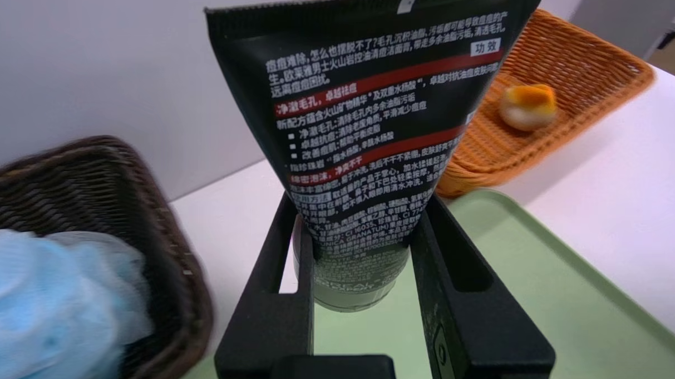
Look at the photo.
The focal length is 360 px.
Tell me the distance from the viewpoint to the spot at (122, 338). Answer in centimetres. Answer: around 22cm
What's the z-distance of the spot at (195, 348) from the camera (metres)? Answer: around 0.19m
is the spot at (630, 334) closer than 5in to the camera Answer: no
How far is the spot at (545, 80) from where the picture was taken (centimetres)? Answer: around 48cm
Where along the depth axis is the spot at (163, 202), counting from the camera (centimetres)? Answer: around 24cm
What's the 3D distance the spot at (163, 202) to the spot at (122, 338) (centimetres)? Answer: around 9cm
